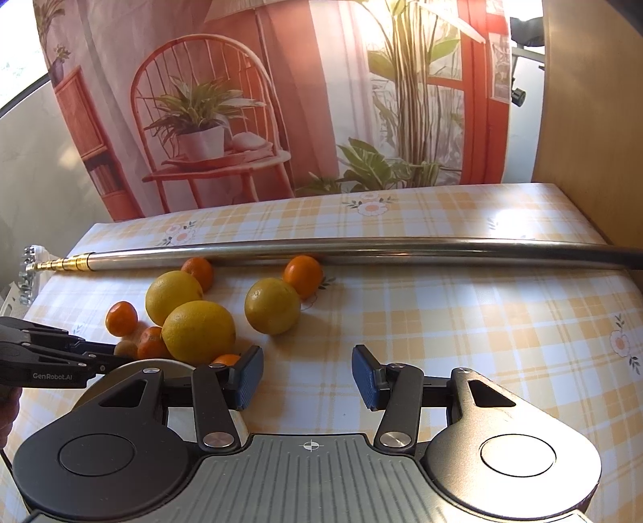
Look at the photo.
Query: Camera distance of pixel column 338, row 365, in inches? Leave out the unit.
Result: 8.9
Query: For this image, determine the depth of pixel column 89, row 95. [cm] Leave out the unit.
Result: 56.9
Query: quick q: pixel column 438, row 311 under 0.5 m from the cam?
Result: Yes.
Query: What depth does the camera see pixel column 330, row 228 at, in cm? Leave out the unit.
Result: 35.4
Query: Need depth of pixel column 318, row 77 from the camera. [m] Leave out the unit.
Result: 0.511
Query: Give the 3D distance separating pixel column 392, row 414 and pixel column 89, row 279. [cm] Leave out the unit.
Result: 48.8
